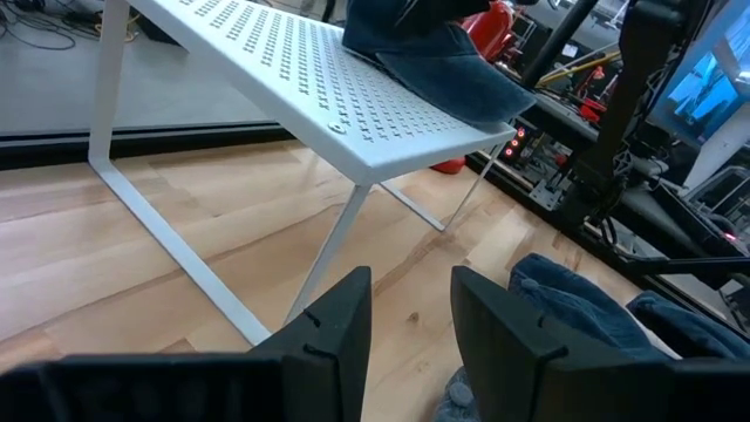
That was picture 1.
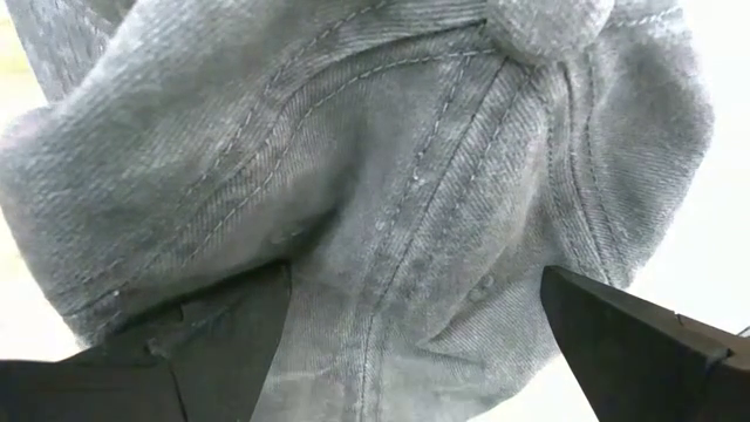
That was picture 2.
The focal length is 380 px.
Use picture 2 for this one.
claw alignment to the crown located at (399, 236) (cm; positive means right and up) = (-0.5, 1.7)
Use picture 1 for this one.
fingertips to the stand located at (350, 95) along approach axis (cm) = 14.9
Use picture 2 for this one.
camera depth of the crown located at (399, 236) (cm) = 9.8
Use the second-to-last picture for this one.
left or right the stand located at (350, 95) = left
